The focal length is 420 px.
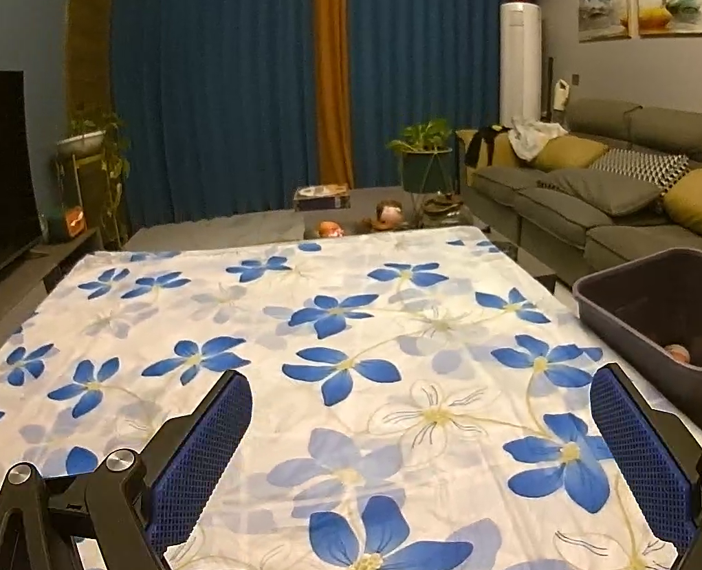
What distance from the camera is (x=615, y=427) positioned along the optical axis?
0.086 m

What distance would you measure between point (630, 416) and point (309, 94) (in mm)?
3413

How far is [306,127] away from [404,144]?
196.5cm

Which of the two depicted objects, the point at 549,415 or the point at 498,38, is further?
the point at 498,38

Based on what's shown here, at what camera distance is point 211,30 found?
2763mm

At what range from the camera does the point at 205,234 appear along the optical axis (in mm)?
2975

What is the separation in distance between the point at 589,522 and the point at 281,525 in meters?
0.203

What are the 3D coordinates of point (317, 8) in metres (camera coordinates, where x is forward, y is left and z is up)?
(2.800, 0.354, 2.163)

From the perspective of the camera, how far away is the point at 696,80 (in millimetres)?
1530

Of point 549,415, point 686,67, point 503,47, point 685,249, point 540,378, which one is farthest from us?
point 503,47

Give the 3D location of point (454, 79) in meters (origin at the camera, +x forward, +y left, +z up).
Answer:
(3.170, -0.830, 1.744)

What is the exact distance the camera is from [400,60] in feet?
10.051

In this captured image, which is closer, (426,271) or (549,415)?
(549,415)

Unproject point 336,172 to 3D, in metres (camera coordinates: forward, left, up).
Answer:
(3.377, 0.133, 0.918)

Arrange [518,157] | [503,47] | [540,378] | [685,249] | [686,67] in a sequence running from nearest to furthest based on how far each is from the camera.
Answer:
[540,378], [685,249], [686,67], [518,157], [503,47]

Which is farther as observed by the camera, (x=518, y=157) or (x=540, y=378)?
(x=518, y=157)

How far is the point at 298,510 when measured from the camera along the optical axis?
258 millimetres

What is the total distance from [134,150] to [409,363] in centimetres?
346.3

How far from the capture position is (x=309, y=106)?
10.297ft

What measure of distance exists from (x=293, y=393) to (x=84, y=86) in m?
3.113

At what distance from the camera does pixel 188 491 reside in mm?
81

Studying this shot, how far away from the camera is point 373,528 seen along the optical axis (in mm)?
240

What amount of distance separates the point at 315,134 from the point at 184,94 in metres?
1.157
